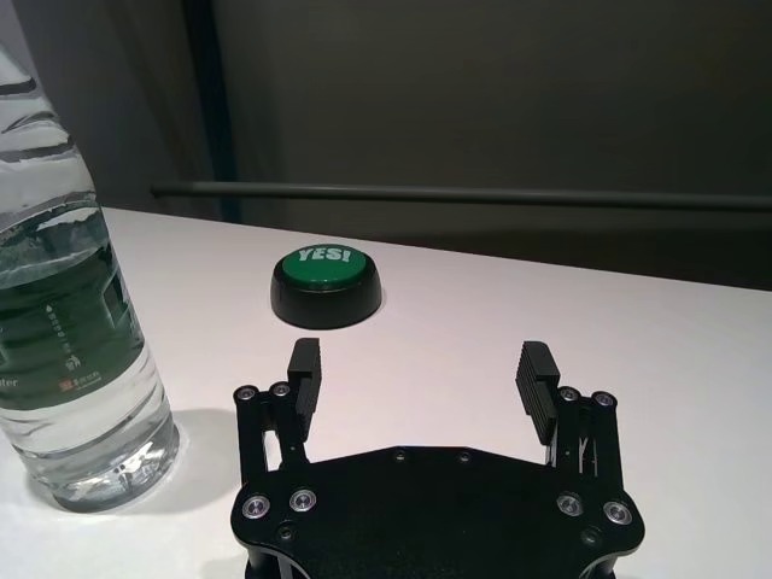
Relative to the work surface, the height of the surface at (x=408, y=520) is 11.4 cm.
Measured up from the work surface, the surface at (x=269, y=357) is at 0.0 cm.
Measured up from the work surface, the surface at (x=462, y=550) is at 11.4 cm.
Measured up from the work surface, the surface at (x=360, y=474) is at 11.5 cm.
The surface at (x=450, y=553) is 11.4 cm above the work surface.
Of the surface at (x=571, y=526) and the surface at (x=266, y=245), the surface at (x=266, y=245) is lower.
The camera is 20.5 cm above the work surface.
